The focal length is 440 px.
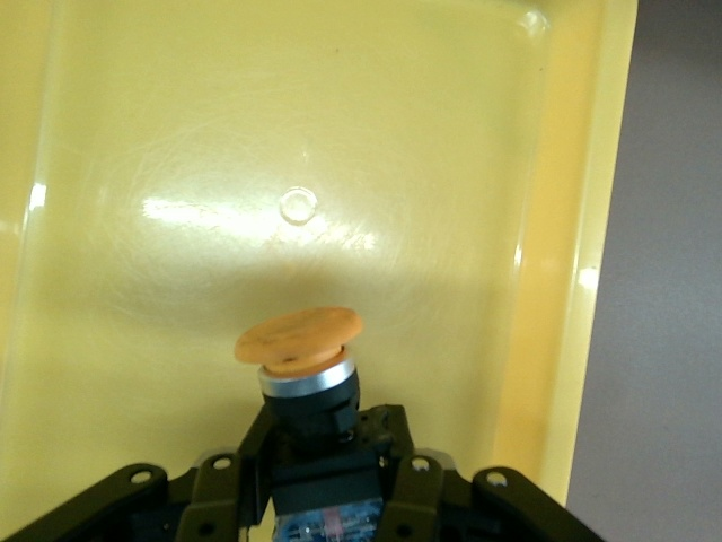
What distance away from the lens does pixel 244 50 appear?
0.189 meters

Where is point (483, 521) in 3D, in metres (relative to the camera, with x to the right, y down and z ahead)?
(0.028, 0.059, 0.102)

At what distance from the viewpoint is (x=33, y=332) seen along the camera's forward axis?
0.583 feet

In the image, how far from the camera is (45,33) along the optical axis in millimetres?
173

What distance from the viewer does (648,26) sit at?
224 mm

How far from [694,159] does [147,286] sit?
281 millimetres

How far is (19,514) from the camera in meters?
0.180

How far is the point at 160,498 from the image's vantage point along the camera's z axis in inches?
4.22

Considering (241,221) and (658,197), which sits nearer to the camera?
(241,221)

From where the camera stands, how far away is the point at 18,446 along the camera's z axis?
7.02 inches

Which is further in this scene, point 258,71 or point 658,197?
point 658,197

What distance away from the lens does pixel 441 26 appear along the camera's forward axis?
0.203m

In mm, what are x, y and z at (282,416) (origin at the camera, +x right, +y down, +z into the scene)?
(-24, 43, 130)

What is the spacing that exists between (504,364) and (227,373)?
131mm

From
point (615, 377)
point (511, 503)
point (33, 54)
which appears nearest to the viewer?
point (511, 503)

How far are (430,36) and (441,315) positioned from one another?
0.131 metres

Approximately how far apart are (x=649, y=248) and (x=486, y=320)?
0.099m

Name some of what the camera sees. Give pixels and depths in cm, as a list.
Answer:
- yellow-capped button (299,338): 13.2 cm
